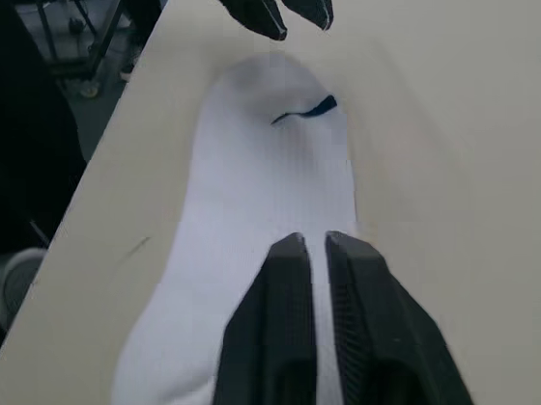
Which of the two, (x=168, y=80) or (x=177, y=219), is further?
(x=168, y=80)

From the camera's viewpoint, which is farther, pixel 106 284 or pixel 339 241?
pixel 106 284

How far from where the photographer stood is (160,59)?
0.294 metres

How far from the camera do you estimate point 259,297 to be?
73 mm

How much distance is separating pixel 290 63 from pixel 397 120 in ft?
0.308

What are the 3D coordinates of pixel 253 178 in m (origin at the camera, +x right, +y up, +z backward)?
(-0.009, 0.012, -0.197)

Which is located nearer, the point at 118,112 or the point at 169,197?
the point at 169,197

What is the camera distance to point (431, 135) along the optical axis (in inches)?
8.29

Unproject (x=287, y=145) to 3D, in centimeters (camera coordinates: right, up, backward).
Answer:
(1.0, 3.2, -21.2)

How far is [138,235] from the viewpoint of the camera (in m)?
0.181

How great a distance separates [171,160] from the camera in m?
0.215

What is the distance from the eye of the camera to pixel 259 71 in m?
0.267

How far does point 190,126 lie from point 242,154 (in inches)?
1.76

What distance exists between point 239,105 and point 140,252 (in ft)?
0.378

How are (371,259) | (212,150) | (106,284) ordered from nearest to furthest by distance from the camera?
(371,259)
(106,284)
(212,150)

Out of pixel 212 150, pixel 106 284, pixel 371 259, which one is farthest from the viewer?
pixel 212 150

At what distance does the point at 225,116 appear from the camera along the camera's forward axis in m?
0.236

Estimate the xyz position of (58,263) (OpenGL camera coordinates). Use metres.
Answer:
(-0.097, -0.028, -0.176)

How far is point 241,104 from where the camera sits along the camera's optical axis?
24.3 centimetres

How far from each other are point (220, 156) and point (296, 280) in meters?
0.148

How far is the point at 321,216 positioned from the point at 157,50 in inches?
8.43

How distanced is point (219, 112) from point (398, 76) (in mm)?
122

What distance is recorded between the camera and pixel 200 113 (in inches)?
9.51
